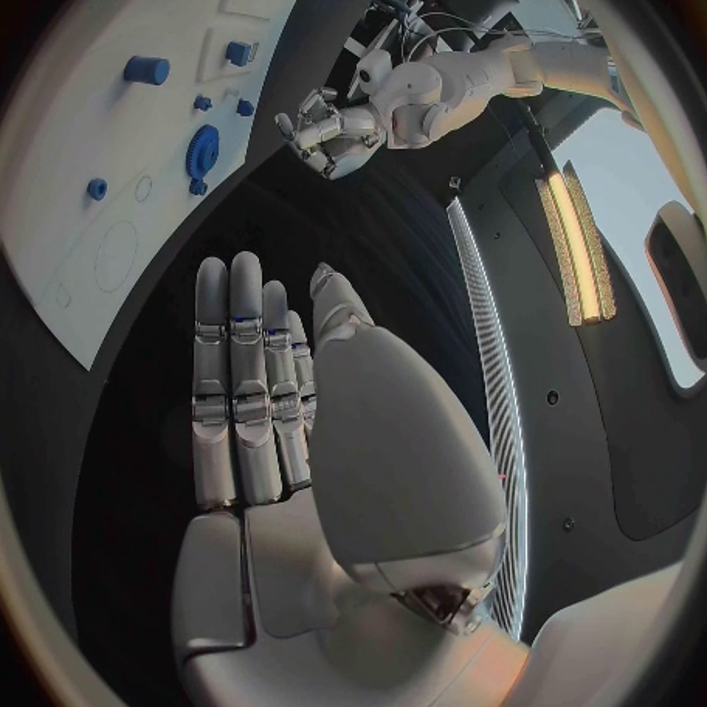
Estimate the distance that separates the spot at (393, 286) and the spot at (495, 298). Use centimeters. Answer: About 119.5 centimeters
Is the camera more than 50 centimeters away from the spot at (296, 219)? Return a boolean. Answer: True
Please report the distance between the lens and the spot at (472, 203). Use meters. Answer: About 2.445 meters
